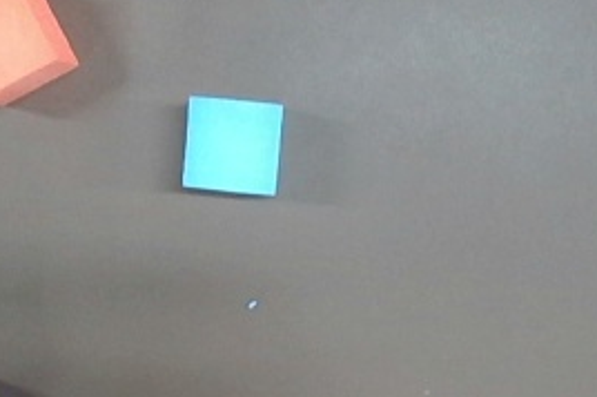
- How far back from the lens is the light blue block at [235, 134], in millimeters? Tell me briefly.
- The light blue block at [235, 134] lies at roughly 555 millimetres from the camera.
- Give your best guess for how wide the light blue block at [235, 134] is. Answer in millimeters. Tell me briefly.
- The span of the light blue block at [235, 134] from edge to edge is 62 millimetres.
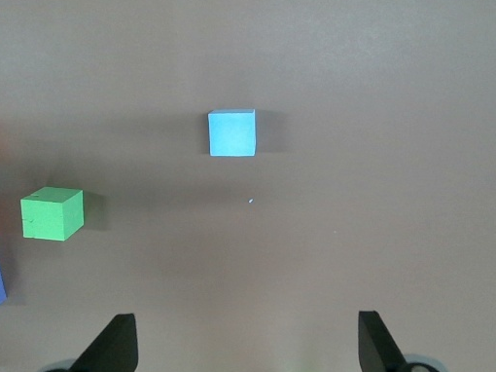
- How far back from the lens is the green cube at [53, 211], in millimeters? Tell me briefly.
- The green cube at [53, 211] lies at roughly 536 millimetres from the camera.
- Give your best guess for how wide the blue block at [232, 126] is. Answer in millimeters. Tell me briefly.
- The span of the blue block at [232, 126] from edge to edge is 62 millimetres.
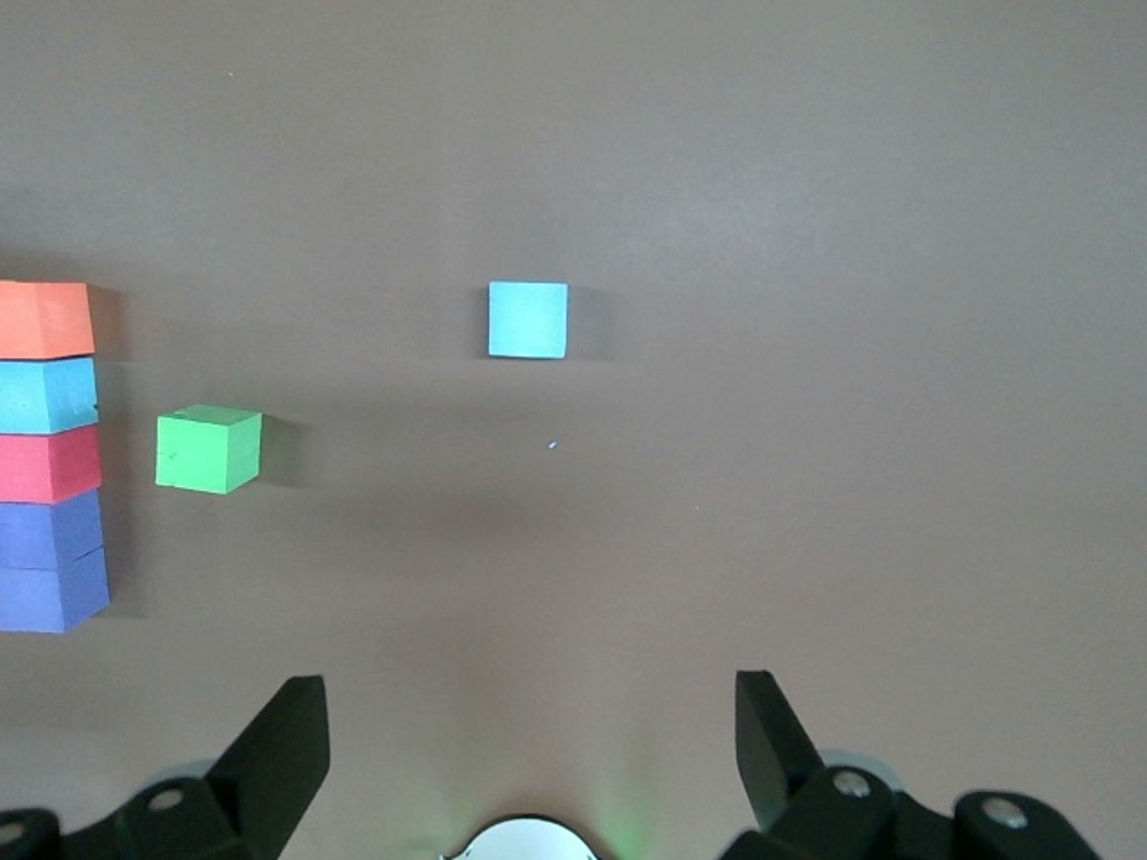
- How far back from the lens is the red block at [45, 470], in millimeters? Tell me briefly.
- The red block at [45, 470] lies at roughly 587 millimetres from the camera.
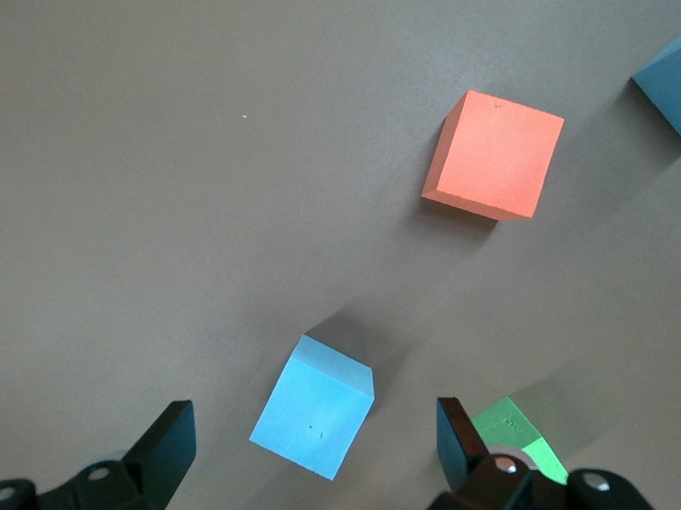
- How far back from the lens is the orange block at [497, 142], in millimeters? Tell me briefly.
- The orange block at [497, 142] lies at roughly 241 millimetres from the camera.
